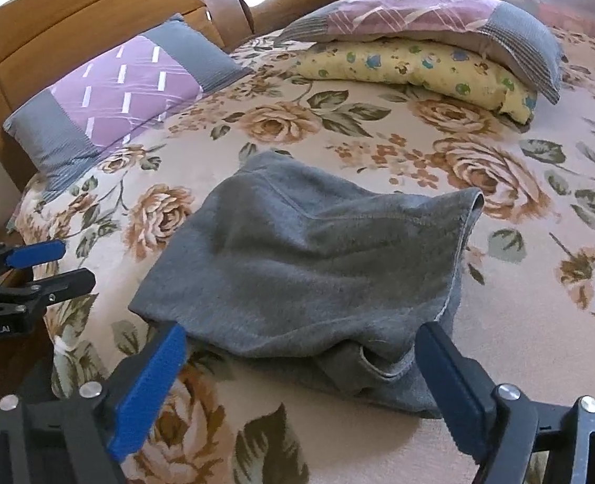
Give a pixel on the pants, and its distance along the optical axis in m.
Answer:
[313, 256], 0.273 m

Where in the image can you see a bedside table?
(8, 278)

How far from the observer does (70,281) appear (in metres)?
0.174

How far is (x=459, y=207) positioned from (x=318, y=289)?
121mm

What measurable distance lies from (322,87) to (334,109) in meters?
0.121

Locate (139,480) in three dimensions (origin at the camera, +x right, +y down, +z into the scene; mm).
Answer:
(-139, 210, 201)

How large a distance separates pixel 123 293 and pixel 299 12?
1.299 metres

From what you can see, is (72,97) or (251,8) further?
(251,8)

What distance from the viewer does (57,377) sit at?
0.284 meters

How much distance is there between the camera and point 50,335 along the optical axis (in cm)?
35.5

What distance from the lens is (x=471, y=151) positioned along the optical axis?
15.28 inches

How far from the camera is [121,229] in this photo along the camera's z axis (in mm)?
435

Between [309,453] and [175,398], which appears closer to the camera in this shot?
[309,453]

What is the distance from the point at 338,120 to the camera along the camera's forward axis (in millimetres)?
510

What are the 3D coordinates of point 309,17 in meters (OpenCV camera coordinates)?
(0.026, -0.481, 0.572)

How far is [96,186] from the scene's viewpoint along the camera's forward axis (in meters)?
0.551

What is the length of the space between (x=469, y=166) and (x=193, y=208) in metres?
0.379

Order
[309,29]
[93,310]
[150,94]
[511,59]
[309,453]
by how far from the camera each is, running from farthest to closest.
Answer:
[150,94]
[309,29]
[511,59]
[93,310]
[309,453]

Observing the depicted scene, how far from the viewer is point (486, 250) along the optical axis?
28.4 cm
